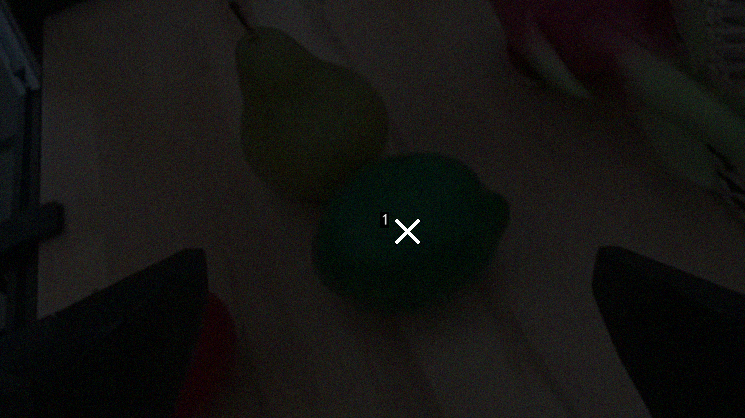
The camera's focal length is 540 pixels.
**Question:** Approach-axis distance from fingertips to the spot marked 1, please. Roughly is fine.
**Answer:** 98 mm.

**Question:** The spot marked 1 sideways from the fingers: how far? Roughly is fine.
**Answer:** Right: 13 mm.

